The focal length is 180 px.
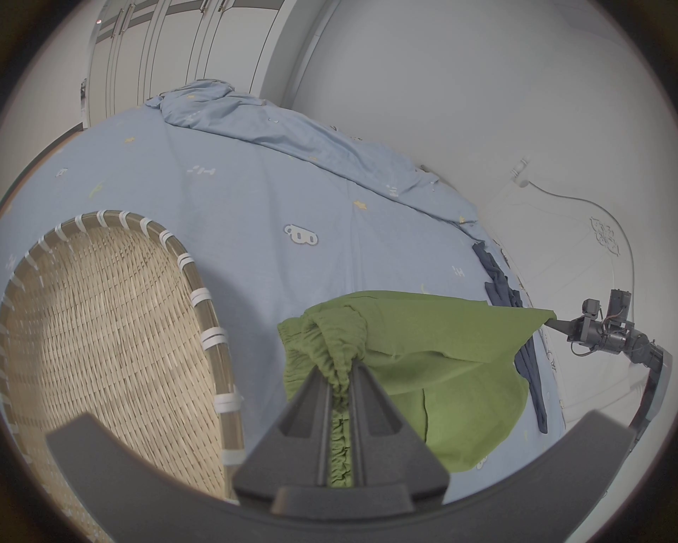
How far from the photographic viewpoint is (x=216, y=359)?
0.238 feet

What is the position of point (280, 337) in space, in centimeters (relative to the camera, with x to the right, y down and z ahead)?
(-5.8, 6.5, 16.9)

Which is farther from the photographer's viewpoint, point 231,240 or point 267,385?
point 231,240

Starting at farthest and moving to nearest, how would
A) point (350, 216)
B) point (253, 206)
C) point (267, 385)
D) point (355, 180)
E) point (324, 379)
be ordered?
point (355, 180) > point (350, 216) > point (253, 206) > point (267, 385) > point (324, 379)

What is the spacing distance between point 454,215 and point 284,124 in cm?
67.8

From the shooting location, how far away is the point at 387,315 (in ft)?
0.365

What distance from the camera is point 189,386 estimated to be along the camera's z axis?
10.2 centimetres

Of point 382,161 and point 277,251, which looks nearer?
point 277,251

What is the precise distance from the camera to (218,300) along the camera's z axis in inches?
6.32

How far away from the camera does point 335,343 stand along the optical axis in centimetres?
8.0

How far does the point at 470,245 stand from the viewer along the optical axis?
2.064ft

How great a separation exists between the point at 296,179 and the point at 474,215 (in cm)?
79.4

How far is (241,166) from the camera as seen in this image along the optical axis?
0.302 m

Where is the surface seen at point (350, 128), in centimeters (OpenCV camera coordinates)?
(9.0, -107.7, 116.1)

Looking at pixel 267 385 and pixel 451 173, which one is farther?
pixel 451 173

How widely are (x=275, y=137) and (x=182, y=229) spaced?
0.355 metres

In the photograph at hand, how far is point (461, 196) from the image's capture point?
774 millimetres

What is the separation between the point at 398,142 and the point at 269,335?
5.230ft

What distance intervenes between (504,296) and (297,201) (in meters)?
0.682

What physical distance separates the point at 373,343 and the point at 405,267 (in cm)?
26.6

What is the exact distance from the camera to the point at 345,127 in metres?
1.154

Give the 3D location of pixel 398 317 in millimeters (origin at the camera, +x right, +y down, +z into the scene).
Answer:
(38, 30, 113)

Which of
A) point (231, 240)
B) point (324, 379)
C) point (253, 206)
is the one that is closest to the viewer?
point (324, 379)
